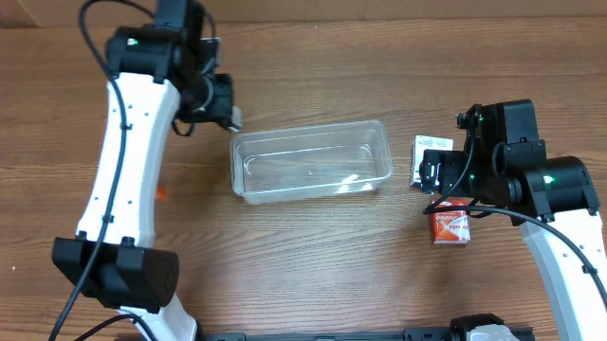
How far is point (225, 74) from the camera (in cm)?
64.3
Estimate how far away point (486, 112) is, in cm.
52.8
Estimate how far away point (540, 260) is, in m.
0.454
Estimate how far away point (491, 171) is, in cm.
53.7
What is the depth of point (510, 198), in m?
0.457
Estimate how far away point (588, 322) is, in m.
0.402
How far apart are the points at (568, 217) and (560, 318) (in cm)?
10.3
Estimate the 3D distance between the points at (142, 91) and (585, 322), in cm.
48.8
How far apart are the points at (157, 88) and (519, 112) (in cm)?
40.4
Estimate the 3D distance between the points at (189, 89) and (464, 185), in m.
0.397
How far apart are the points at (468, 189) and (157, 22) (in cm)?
46.4
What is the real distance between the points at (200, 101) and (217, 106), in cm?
3.7
